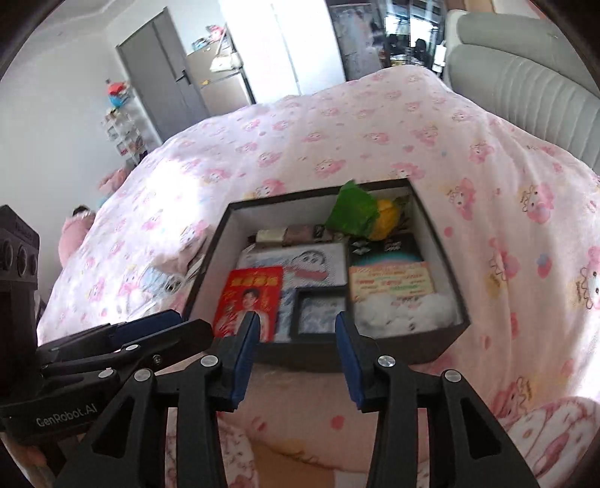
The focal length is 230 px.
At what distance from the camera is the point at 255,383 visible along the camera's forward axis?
0.904 ft

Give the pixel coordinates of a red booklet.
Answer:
[249,306]

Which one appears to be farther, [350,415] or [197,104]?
[197,104]

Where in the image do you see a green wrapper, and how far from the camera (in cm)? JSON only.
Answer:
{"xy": [352, 212], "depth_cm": 30.9}

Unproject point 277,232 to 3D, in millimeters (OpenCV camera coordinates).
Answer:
(-33, -39, 383)

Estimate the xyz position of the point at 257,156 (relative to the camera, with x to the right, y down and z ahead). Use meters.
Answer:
(-0.121, -0.303, 0.651)

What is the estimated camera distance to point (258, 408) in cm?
25.5

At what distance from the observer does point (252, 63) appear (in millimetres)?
1358

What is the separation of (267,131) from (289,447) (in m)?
0.89

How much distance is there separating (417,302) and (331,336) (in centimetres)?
10.2

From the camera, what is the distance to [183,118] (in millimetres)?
2139

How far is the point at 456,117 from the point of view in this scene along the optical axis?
1.514 ft

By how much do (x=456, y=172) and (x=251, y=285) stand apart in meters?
0.44

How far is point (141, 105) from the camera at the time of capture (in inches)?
75.30

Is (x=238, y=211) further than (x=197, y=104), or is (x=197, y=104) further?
(x=197, y=104)

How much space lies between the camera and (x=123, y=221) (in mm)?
664

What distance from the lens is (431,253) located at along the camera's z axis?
0.25m

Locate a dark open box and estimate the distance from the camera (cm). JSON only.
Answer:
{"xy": [442, 340], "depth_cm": 17.5}

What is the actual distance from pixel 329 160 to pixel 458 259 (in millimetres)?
394

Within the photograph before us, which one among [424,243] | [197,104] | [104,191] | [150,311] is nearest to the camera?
[424,243]
